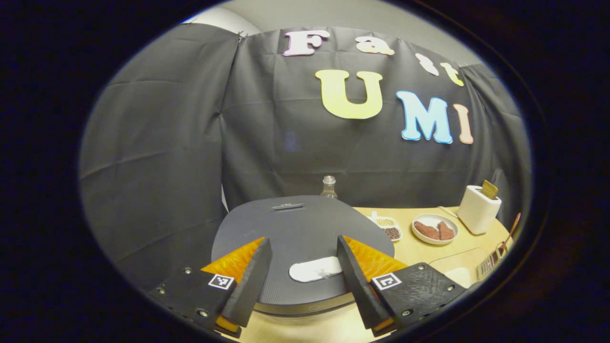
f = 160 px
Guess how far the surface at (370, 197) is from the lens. Approx. 0.703 m.
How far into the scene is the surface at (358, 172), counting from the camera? Approx. 0.684 m.
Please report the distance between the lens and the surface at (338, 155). Approx. 0.682 m.
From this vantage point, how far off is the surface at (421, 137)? Approx. 0.581 m.
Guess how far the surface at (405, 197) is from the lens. Approx. 0.665 m.
